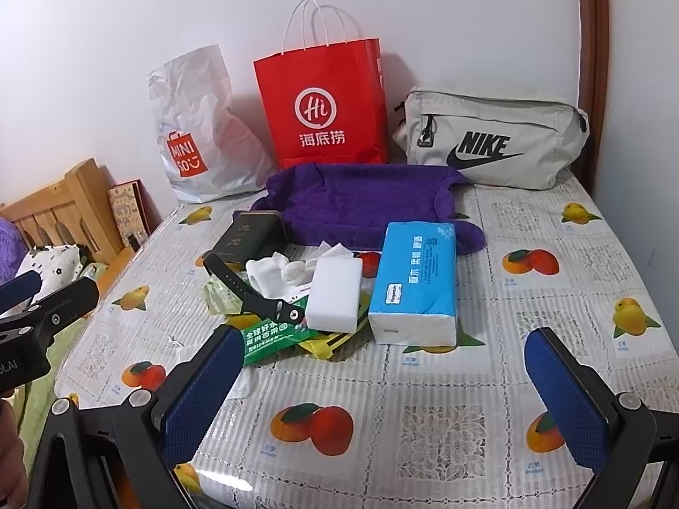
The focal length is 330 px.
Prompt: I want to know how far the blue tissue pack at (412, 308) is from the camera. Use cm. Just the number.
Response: 32.0

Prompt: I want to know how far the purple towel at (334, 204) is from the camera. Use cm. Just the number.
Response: 59.3

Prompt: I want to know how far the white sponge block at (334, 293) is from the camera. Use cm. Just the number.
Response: 33.2

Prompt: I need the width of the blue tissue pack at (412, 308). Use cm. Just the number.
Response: 8.6

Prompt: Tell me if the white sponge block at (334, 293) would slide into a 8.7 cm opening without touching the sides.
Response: yes

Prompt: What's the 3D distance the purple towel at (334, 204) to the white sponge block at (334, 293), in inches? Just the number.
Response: 11.3

